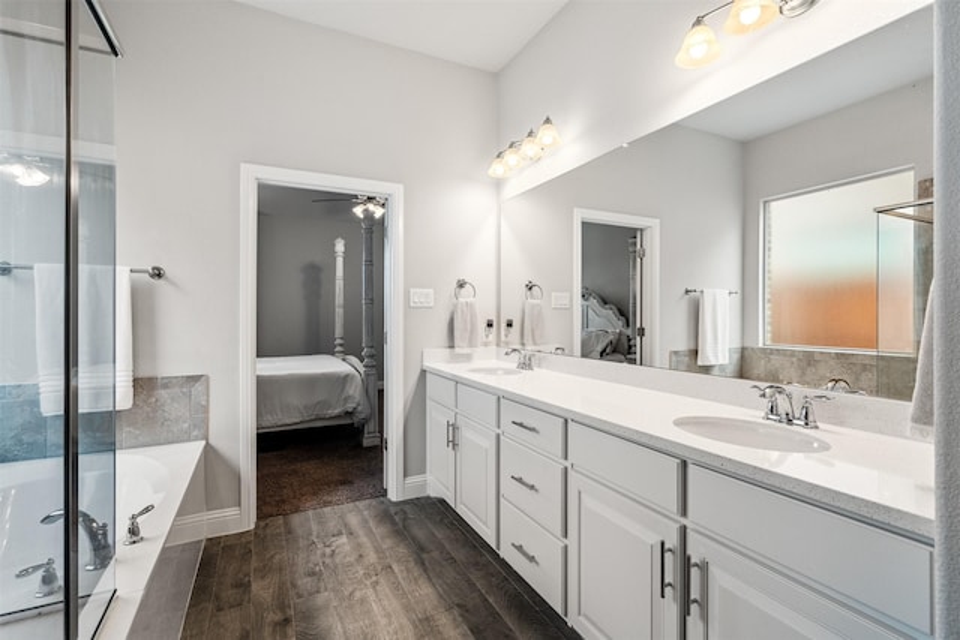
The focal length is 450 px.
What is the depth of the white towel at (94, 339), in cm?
114.0
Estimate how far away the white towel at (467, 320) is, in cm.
286.9
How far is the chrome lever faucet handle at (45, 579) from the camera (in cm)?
87.1
